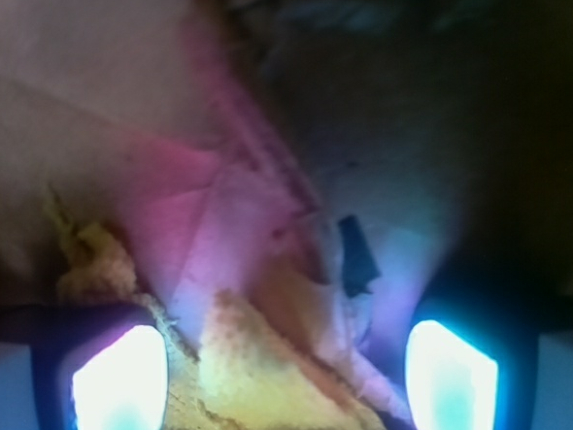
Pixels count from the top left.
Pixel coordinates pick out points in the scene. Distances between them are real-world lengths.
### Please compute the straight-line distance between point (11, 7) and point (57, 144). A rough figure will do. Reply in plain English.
About 25 mm.

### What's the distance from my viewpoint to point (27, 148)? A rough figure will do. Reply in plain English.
I'd estimate 59 mm.

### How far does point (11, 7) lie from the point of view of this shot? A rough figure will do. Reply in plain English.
I'd estimate 43 mm.

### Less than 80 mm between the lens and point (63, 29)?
Yes.

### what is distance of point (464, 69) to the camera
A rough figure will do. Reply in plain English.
I'd say 49 mm.

